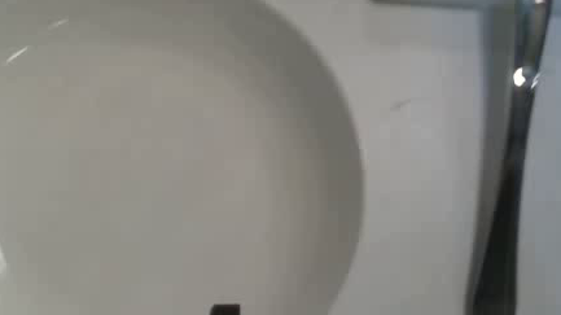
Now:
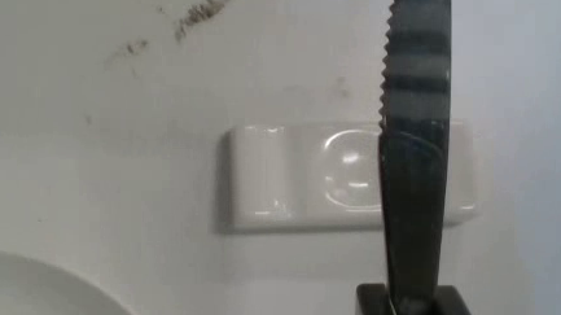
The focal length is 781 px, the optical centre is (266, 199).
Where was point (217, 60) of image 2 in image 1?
out of view
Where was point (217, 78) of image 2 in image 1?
out of view
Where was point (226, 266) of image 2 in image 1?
[377, 28]
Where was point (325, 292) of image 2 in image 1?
[463, 60]
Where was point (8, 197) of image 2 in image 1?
out of view
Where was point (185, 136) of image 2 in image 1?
out of view
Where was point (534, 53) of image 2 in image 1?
out of view
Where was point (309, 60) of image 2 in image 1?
out of view
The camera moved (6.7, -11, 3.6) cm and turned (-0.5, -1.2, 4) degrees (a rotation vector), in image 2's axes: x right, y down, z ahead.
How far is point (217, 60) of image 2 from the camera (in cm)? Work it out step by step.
In image 1: out of view, so can't triangulate
Estimated depth ≈ 32.3 cm
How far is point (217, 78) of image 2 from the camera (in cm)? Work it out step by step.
In image 1: out of view, so can't triangulate
Estimated depth ≈ 32.2 cm
